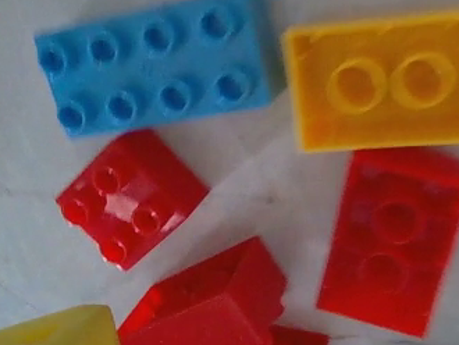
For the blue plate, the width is 3.0 centimetres.
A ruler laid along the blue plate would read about 6.5 centimetres.
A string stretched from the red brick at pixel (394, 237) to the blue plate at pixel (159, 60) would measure 7.7 centimetres.
